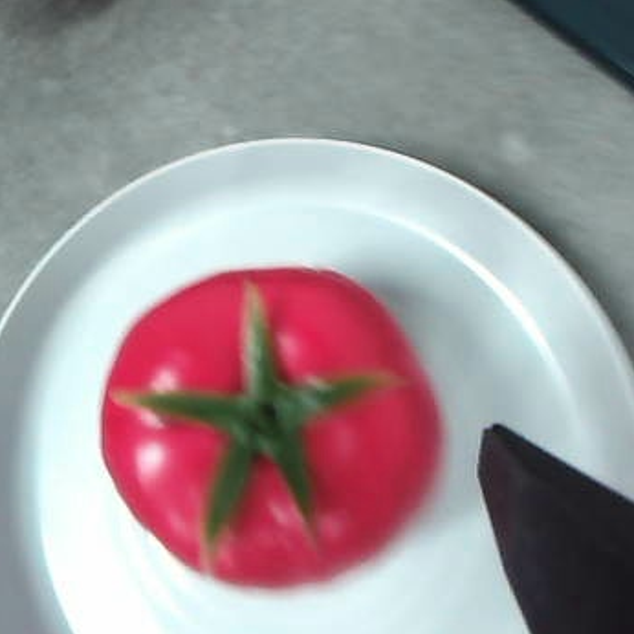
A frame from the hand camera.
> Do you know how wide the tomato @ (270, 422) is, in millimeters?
approx. 73 millimeters
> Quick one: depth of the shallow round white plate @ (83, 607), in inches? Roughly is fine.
approx. 9 inches
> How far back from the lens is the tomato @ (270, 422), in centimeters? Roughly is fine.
approx. 17 centimeters
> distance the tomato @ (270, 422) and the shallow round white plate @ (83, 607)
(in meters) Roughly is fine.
approx. 0.11 meters
